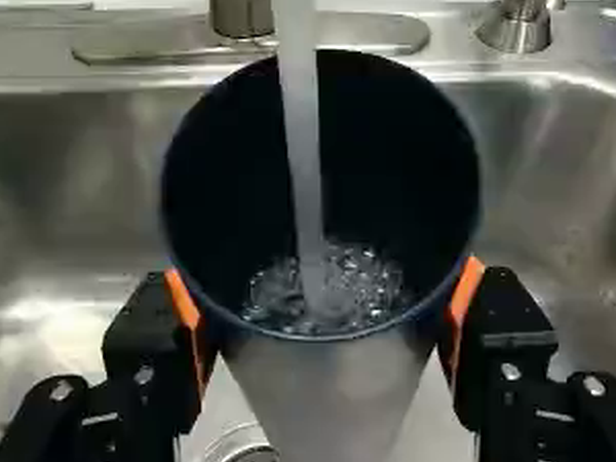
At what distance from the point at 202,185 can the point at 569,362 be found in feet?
1.162

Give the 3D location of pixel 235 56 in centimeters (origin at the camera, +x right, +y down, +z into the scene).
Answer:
(-5.0, -11.9, 32.3)

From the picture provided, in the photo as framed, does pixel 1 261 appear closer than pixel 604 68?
No

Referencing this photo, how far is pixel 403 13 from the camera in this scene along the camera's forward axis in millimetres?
364

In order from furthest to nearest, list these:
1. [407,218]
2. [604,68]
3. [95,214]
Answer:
[95,214] > [604,68] > [407,218]

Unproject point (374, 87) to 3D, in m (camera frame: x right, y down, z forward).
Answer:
(0.018, -0.039, 0.130)

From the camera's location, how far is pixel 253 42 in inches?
12.61

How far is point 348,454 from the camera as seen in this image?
6.06 inches

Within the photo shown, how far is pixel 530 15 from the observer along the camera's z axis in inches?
12.32

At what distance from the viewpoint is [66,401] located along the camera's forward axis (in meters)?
0.124

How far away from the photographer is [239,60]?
0.321 metres

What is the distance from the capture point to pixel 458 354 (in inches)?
5.58

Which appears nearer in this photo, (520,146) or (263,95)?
(263,95)

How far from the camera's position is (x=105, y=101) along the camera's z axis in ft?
1.086

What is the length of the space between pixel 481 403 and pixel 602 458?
0.027 meters

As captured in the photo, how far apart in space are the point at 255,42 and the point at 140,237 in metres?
0.197

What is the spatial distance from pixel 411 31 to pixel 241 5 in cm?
12.5

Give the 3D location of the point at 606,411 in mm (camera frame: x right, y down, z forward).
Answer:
(68, 41, 117)

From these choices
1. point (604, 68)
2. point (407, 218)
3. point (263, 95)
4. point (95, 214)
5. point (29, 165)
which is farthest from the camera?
point (95, 214)

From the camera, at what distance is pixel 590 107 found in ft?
1.010

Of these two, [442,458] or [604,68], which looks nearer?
[604,68]

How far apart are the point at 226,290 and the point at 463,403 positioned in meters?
0.076

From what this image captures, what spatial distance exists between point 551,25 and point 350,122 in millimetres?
292
